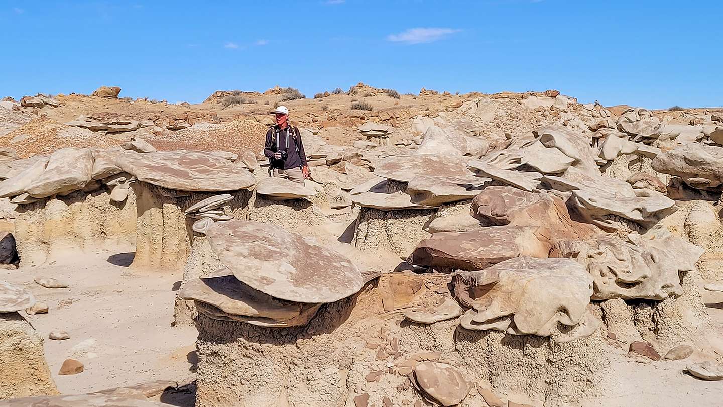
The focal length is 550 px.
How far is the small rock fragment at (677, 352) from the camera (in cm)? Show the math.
Endpoints: (664, 356), (693, 350)
Physical size ≈ 22.3 cm
Apparent size = √((693 - 664)² + (356 - 350)²) = 30 px
Depth = focal length · physical size / apparent size = 550 · 22.3 / 30 = 408.8 cm
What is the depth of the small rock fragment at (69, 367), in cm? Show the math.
Endpoints: (60, 367), (84, 367)
Physical size ≈ 19.7 cm
Apparent size = 84 - 60 = 24 px
Depth = focal length · physical size / apparent size = 550 · 19.7 / 24 = 451.5 cm
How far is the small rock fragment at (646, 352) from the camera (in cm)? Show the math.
Endpoints: (629, 345), (661, 356)
Physical size ≈ 25.1 cm
Apparent size = √((661 - 629)² + (356 - 345)²) = 34 px
Depth = focal length · physical size / apparent size = 550 · 25.1 / 34 = 406.0 cm
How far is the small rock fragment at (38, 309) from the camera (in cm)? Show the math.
Endpoints: (25, 310), (48, 307)
Physical size ≈ 26.0 cm
Apparent size = √((48 - 25)² + (310 - 307)²) = 23 px
Depth = focal length · physical size / apparent size = 550 · 26.0 / 23 = 621.7 cm
